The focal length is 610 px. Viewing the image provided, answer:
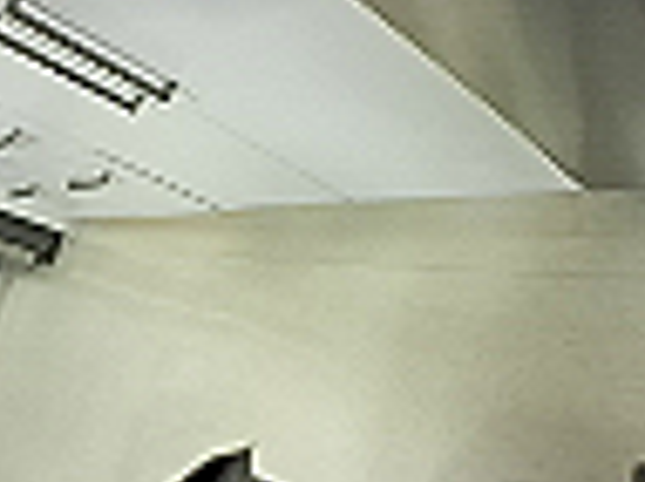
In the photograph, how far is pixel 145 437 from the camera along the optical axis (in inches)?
64.51

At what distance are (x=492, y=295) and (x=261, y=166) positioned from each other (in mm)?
475

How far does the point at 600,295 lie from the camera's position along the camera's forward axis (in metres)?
0.883

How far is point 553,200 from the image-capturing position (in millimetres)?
988

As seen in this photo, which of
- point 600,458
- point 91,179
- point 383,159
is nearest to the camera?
point 600,458

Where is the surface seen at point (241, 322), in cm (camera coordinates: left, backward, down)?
(19.5, -151.0, 19.6)

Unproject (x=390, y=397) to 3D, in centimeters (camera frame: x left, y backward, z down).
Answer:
(-12.1, -109.4, 27.5)

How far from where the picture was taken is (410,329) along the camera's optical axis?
3.656 feet

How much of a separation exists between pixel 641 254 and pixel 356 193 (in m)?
0.500

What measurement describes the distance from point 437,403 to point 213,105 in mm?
601

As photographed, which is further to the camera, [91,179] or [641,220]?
[91,179]

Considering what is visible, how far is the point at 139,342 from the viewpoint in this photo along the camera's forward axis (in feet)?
6.079

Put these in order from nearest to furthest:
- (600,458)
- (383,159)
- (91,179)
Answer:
(600,458) < (383,159) < (91,179)

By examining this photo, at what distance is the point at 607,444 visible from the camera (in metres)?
0.818

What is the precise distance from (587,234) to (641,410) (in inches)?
10.46

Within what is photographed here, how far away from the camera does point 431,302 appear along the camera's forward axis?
3.613 feet

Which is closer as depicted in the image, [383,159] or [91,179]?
[383,159]

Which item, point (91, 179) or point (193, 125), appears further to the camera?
point (91, 179)

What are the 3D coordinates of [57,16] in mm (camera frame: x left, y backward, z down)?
(336, -780, -287)

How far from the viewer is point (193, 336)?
1.642 metres

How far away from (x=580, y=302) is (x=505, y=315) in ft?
0.405

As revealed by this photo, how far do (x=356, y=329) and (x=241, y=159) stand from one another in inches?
15.71

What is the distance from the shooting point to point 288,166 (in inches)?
43.24
